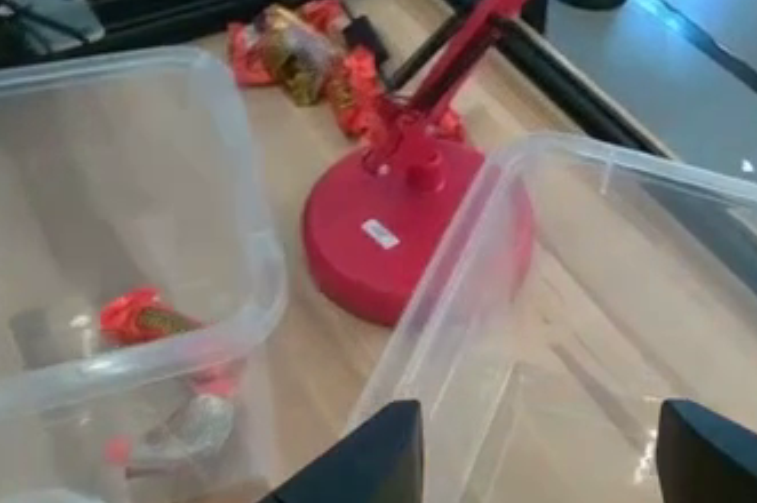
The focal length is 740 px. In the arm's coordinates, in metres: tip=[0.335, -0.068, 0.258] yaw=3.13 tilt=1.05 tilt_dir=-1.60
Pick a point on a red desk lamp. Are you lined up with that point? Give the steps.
Red desk lamp: at (387, 195)
Where the gripper would land if it went straight down: below the image
Offset right in the image ~ -0.063 m
Offset up in the image ~ 0.300 m
Image right, in the arm's axes = (cos(yaw), sin(yaw)) = (cos(3.13), sin(3.13)) = (-1.000, 0.012)
Image up, in the arm's axes = (-sin(yaw), cos(yaw)) = (-0.012, -1.000)
Move = offset right * image right + offset up * image up = -0.063 * (-1.000, 0.012) + 0.300 * (-0.012, -1.000) = (0.059, -0.301) m
New position = tip + move = (0.335, -0.068) + (0.059, -0.301) = (0.394, -0.369) m
Distance to move = sqrt(0.059**2 + (-0.301)**2) = 0.307 m
Lined up (within 0.02 m)? 0.307 >= 0.02, so no
